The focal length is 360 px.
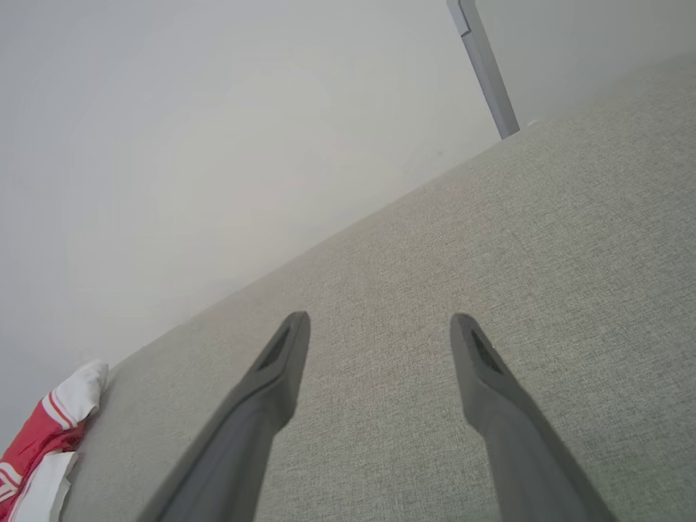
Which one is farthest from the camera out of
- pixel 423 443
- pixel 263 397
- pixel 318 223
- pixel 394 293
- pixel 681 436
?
pixel 318 223

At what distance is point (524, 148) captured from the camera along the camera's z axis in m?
0.357

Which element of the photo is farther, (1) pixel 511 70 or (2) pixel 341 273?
(1) pixel 511 70

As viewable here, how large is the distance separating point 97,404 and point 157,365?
94mm

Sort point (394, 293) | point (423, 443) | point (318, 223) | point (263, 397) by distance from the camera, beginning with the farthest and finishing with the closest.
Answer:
point (318, 223) > point (394, 293) > point (423, 443) > point (263, 397)

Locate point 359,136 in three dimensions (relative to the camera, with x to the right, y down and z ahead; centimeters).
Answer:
(2.0, -21.2, 61.0)

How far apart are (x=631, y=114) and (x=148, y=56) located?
2.123 feet

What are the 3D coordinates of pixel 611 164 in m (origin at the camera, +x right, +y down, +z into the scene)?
(0.203, -0.074, 0.260)

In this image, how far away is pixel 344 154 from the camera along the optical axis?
62.7 cm

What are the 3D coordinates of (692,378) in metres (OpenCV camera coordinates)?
(0.147, 0.051, 0.140)

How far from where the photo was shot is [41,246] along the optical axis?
0.741m

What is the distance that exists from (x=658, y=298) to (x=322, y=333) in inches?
9.20

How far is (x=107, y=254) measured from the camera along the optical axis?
0.747 metres

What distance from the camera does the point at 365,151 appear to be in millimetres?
623

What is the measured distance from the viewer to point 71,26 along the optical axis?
54.8 cm

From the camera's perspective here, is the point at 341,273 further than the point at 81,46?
No

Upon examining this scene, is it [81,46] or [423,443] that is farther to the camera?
[81,46]

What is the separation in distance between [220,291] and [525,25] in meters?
0.741

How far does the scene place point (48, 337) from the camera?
86.7cm

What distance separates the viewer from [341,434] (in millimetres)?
229

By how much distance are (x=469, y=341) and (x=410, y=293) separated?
184 mm

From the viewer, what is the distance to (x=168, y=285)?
0.785 m

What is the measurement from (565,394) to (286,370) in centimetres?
14.8
